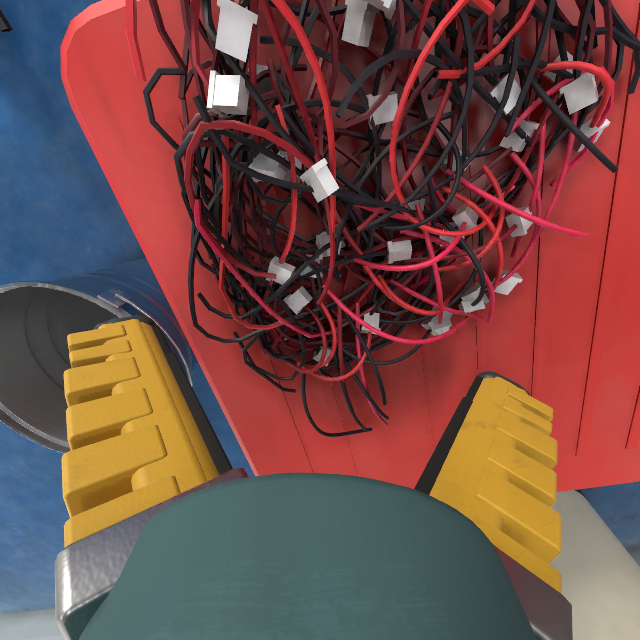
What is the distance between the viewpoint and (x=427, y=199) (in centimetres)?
11.4

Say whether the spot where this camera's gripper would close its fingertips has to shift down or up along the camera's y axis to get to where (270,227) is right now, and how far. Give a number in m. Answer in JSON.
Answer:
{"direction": "up", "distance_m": 0.053}

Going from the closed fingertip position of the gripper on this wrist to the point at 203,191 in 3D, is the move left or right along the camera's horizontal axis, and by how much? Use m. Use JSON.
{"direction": "left", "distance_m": 0.032}

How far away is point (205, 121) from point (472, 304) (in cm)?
10.4

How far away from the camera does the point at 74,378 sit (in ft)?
0.235

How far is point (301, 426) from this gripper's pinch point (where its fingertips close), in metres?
0.061

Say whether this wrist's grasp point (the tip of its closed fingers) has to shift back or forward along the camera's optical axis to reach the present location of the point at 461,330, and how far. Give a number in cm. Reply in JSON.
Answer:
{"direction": "forward", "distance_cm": 2.1}

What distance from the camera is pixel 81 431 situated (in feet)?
0.198

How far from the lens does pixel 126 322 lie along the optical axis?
9.6 cm

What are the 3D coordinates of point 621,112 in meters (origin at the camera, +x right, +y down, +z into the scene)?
(0.100, -0.069, 0.101)

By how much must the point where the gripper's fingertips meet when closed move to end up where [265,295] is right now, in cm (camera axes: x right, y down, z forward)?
(-2.0, -3.1, 0.0)

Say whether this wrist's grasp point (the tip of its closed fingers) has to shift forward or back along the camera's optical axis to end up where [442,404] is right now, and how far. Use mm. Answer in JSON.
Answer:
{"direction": "forward", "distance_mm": 40}

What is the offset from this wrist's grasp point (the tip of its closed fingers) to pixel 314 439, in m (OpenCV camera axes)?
(-0.002, 0.044, 0.052)

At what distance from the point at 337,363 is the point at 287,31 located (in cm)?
10.6

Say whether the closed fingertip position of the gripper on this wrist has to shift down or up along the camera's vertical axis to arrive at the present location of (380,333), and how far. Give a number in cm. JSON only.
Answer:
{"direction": "up", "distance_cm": 1.7}

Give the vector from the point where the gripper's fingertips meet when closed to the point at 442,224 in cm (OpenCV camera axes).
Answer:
(4.4, -5.5, -1.0)

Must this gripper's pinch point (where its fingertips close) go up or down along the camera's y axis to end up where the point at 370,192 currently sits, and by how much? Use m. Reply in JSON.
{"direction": "up", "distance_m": 0.066}

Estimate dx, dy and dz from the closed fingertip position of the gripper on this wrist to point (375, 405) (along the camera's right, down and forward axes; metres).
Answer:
(0.024, 0.014, 0.011)

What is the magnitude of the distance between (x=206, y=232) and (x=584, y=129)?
12.2 centimetres

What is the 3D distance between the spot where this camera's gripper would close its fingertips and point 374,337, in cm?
3.8
